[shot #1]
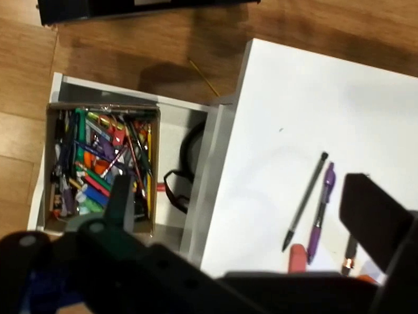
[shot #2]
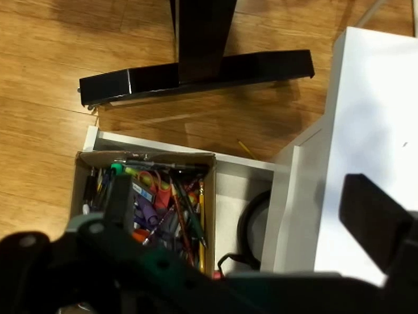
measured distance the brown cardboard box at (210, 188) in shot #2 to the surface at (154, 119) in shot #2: 61.1 centimeters
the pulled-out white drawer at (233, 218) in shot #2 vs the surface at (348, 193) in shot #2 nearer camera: The surface at (348, 193) in shot #2
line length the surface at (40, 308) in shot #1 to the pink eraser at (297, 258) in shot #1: 47.8 centimeters
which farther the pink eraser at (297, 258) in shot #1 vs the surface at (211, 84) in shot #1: The surface at (211, 84) in shot #1
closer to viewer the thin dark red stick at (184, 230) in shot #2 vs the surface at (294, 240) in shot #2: The surface at (294, 240) in shot #2
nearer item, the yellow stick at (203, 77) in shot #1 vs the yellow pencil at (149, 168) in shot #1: The yellow pencil
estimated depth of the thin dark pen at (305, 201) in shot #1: 54.4 centimeters
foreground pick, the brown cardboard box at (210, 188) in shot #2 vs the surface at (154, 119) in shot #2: The brown cardboard box at (210, 188) in shot #2
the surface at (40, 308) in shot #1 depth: 10.6 centimeters
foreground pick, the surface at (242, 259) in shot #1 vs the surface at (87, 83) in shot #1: The surface at (242, 259) in shot #1
